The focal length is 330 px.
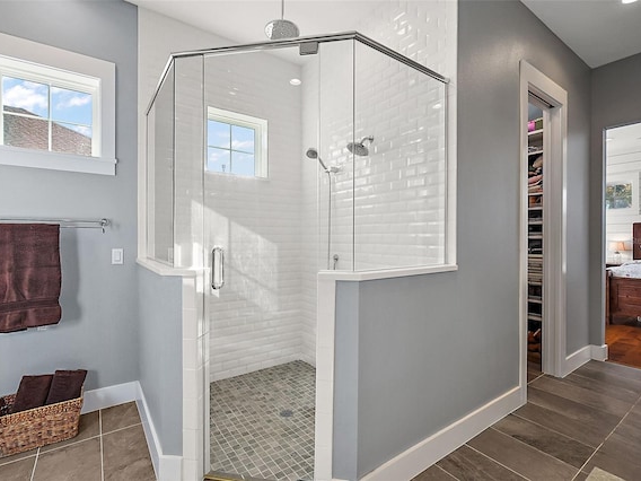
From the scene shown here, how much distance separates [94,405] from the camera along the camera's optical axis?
2.23 metres

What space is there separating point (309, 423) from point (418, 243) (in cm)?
114

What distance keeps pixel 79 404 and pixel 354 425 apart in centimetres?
167

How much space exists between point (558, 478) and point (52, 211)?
127 inches

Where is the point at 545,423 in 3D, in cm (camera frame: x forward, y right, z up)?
(220, 145, -118)

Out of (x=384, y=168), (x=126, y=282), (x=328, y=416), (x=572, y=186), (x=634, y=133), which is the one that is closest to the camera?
(x=328, y=416)

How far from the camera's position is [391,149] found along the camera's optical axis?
74.6 inches

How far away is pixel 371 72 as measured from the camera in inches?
67.4

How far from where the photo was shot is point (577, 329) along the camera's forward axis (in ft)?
10.4

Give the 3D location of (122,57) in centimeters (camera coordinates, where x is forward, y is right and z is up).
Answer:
(231, -141, 130)

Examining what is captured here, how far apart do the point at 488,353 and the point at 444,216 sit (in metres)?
0.96

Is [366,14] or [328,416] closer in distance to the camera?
[328,416]

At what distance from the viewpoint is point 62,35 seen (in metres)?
2.09

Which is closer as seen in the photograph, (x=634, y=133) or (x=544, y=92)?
(x=544, y=92)

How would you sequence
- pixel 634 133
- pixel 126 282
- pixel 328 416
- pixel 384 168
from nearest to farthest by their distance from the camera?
pixel 328 416 < pixel 384 168 < pixel 126 282 < pixel 634 133

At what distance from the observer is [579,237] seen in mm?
3196

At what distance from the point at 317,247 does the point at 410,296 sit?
54 cm

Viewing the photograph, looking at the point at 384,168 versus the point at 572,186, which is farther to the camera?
the point at 572,186

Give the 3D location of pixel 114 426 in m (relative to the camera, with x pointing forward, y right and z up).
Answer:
(2.06, -1.30, -1.17)

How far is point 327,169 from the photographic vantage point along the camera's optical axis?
1.67 m

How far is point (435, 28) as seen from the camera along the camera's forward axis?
2059mm

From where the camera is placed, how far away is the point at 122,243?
2.32 metres

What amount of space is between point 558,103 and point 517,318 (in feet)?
6.11
